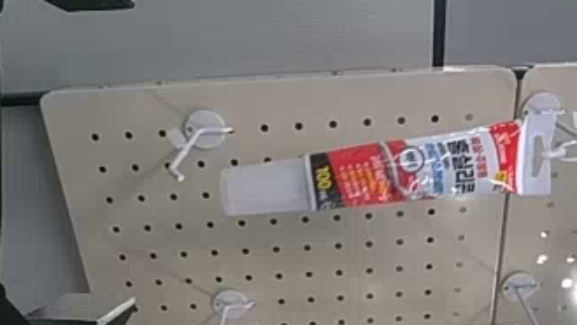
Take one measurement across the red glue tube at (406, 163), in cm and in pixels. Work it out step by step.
Real span ≈ 19.6 cm
Edge pixels: (222, 177), (540, 154)
Apparent span = sqrt((540 - 222)^2 + (177 - 154)^2) = 319 px
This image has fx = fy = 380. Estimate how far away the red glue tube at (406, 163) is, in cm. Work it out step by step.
Depth = focal length * real span / apparent span = 380 * 19.6 / 319 = 23.3 cm
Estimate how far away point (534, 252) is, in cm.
36.4
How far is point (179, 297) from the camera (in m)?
0.369
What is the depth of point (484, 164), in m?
0.225
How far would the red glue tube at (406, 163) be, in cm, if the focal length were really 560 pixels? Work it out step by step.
Depth = focal length * real span / apparent span = 560 * 19.6 / 319 = 34.4 cm
